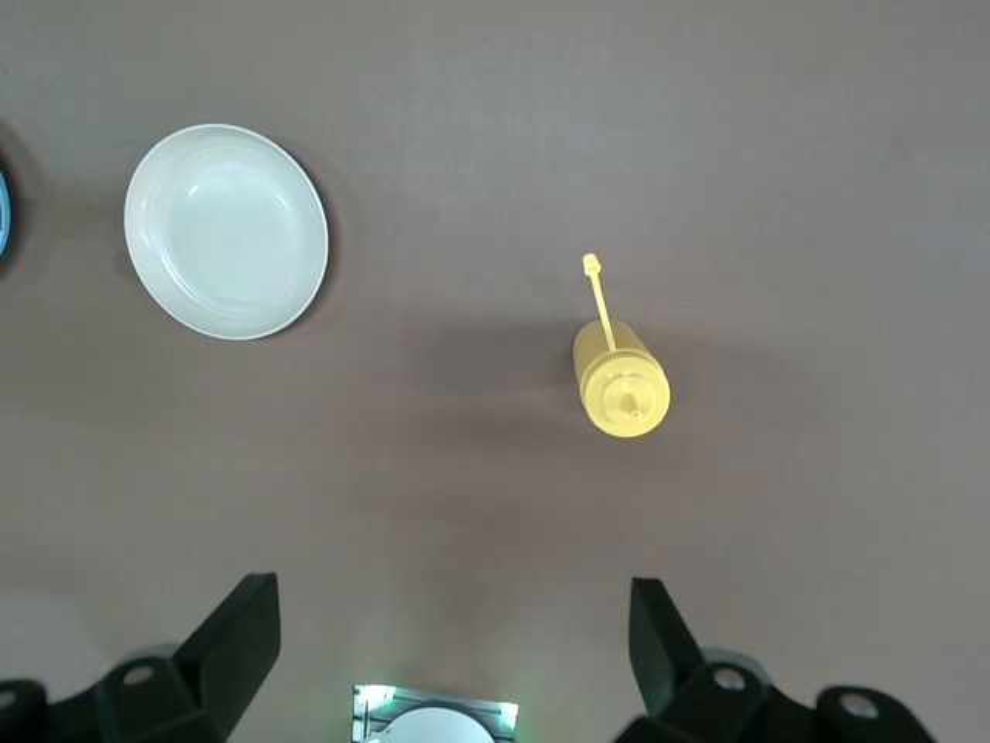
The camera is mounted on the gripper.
Say the move that gets the fingers lined up with the yellow plastic squeeze bottle at (624, 386). No need to be exact. Write numbers in words. right: one hundred two millimetres, up: twenty-one millimetres
How far is the yellow plastic squeeze bottle at (624, 386) in front of your fingers, counting only the gripper's forward direction? No need to be exact. Write numbers in words. two hundred sixty-three millimetres
